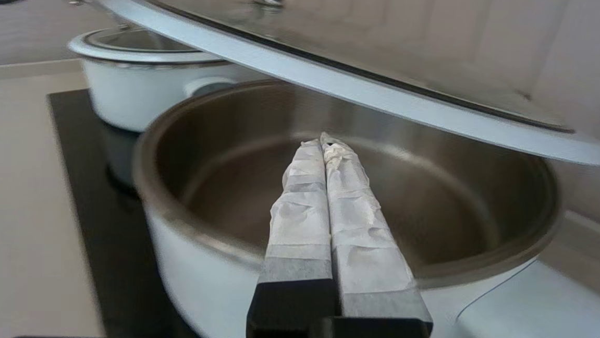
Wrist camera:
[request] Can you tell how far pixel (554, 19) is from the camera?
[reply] 33.2 centimetres
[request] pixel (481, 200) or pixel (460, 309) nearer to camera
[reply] pixel (460, 309)
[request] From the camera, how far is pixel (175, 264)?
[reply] 20.9 centimetres
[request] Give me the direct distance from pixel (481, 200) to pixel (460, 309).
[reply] 16.9 centimetres
